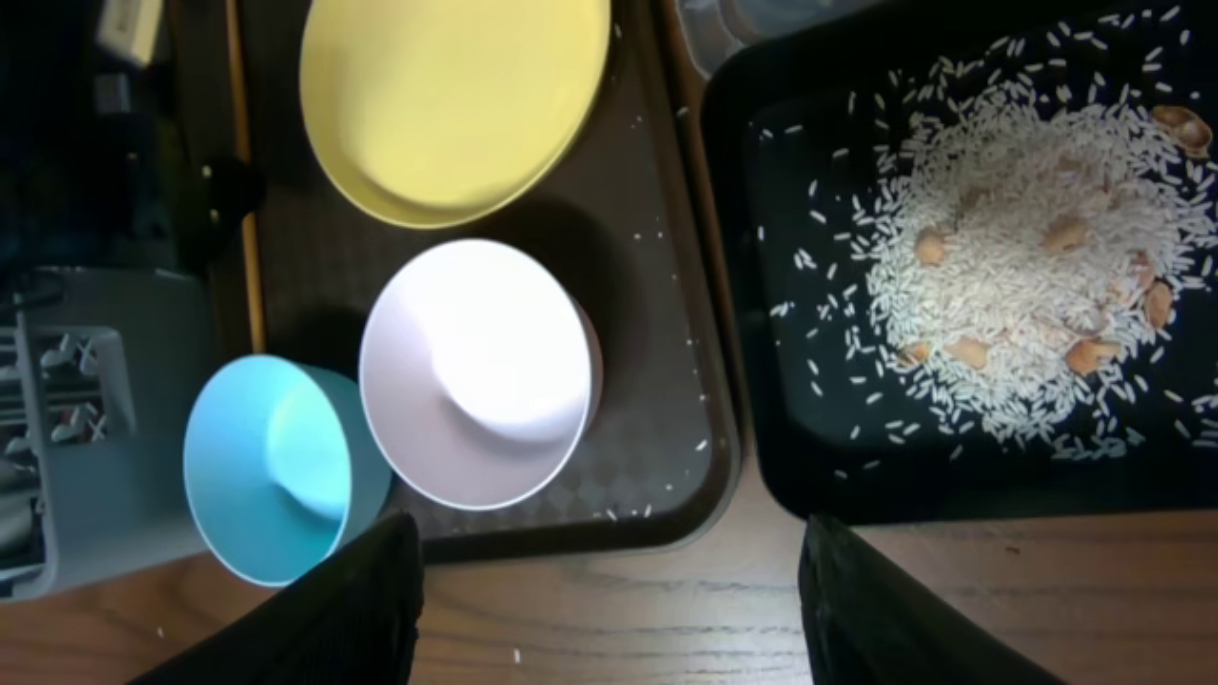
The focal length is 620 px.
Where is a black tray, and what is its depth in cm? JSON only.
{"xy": [781, 86], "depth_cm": 25.8}
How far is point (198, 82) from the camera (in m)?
0.397
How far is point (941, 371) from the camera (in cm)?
24.5
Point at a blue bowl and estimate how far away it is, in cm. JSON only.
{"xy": [286, 463], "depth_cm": 36.7}
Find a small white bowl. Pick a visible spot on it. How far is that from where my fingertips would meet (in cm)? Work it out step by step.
Where the fingertips would meet: pixel (601, 566), depth ~ 9.5 cm
Small white bowl: pixel (480, 351), depth ~ 31.7 cm
Forward = object depth - fingertip depth = 31.7 - 9.5 = 22.2 cm
Right of the fingertips ~ -6.3 cm
Down from the fingertips ~ -2.9 cm
Straight-line distance = sqrt(forward**2 + right**2 + down**2) = sqrt(22.2**2 + (-6.3)**2 + (-2.9)**2) = 23.3 cm
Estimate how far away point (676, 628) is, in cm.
28.7
